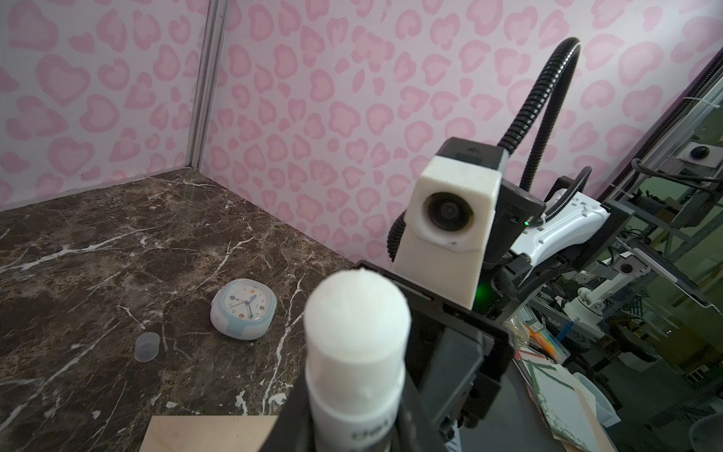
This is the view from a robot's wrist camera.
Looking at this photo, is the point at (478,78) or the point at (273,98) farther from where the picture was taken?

the point at (273,98)

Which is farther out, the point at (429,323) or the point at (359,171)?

the point at (359,171)

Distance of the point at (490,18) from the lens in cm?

about 54.1 centimeters

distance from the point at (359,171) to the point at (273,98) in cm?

about 29.7 centimeters

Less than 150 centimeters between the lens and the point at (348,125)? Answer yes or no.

yes

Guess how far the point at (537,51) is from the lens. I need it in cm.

about 54.3 centimeters

